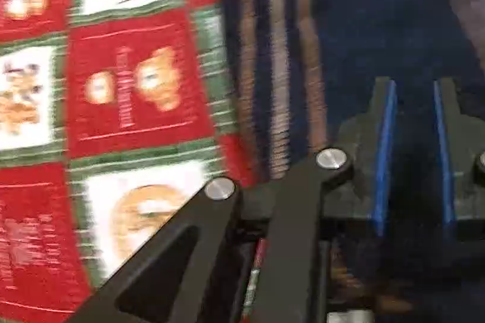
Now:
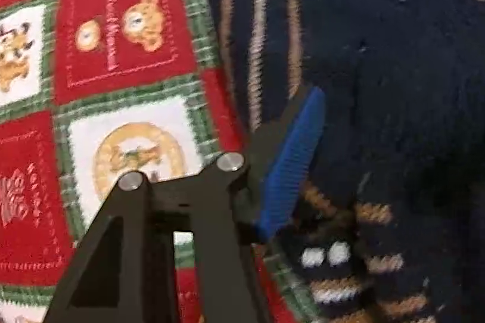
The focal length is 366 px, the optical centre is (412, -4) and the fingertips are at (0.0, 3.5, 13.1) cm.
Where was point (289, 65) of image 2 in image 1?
[310, 147]
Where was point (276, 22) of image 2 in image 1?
[297, 100]
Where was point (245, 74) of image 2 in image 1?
[267, 153]
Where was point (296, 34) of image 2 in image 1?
[317, 113]
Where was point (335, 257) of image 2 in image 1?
[356, 321]
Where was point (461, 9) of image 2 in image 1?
[472, 90]
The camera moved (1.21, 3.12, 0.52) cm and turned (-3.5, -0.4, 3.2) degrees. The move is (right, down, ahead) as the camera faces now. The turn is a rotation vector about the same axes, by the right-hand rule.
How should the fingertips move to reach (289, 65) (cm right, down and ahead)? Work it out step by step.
Match in image 1: (310, 147)
Lens distortion: too large to triangulate
Estimated depth ~ 14.9 cm
Right of the camera ~ -5.3 cm
Down from the camera ~ 2.9 cm
Offset = (right, down, depth) - fingertips = (-5.3, 2.9, 14.9) - (0.0, 3.5, 13.1) = (-5.3, -0.6, 1.8) cm
Between the fingers? no
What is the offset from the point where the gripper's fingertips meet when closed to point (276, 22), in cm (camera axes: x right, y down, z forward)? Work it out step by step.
Match in image 1: (297, 100)
Lens distortion: too large to triangulate
Estimated depth ~ 16.6 cm
Right of the camera ~ -6.5 cm
Down from the camera ~ 1.3 cm
Offset = (right, down, depth) - fingertips = (-6.5, 1.3, 16.6) - (0.0, 3.5, 13.1) = (-6.5, -2.2, 3.5) cm
Between the fingers? no
